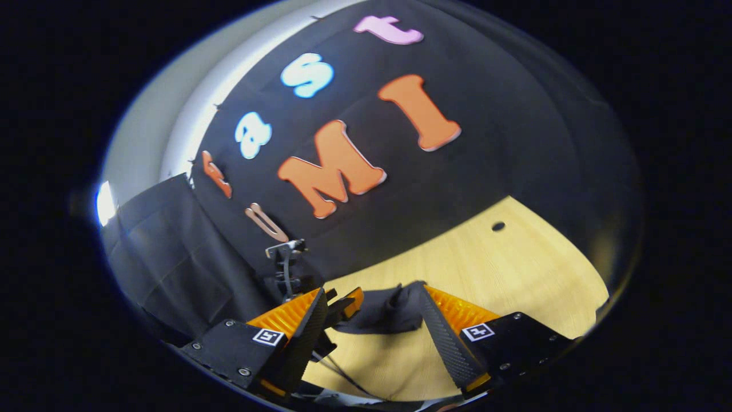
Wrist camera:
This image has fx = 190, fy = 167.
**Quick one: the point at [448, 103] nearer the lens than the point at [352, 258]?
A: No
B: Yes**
B

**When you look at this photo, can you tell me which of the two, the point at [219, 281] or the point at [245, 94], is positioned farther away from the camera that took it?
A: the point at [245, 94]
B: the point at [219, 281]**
B

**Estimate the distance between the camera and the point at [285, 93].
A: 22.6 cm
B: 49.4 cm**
B

